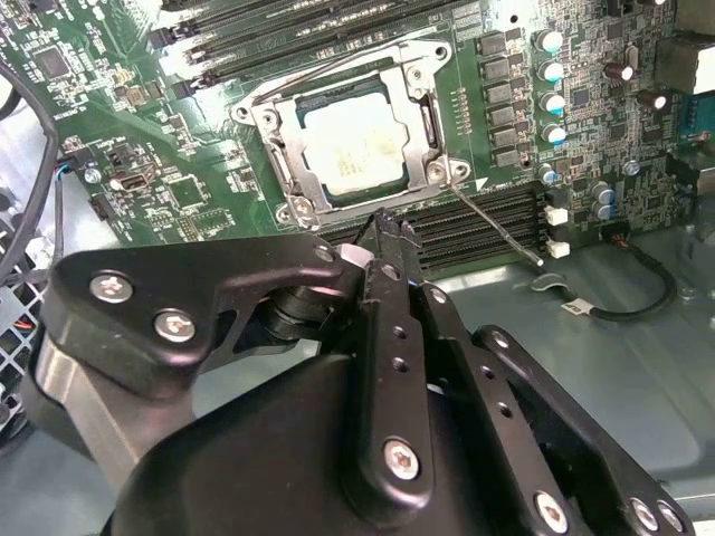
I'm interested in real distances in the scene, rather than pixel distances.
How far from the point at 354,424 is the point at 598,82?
200 mm

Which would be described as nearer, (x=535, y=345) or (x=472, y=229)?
(x=535, y=345)

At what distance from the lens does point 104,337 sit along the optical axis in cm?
6.4

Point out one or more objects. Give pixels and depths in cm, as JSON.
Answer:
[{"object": "cpu cover", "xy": [292, 147], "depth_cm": 21.0}]

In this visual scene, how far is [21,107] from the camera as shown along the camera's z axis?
0.720 ft

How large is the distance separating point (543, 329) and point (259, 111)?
0.169 m

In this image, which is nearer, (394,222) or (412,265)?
(412,265)

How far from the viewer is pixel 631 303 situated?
205 mm

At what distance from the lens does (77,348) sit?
66 mm

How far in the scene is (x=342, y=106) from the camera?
7.80 inches

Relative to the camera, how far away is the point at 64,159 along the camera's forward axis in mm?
214

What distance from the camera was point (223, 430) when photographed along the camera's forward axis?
2.43 inches

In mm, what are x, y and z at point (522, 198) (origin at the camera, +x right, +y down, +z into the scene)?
(85, -35, 226)

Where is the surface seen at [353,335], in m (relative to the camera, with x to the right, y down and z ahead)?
(0.000, 0.015, 0.096)

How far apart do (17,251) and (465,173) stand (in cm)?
20.5

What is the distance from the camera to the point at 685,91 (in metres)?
0.177

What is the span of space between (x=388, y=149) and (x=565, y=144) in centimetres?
8.6

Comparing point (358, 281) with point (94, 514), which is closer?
point (358, 281)
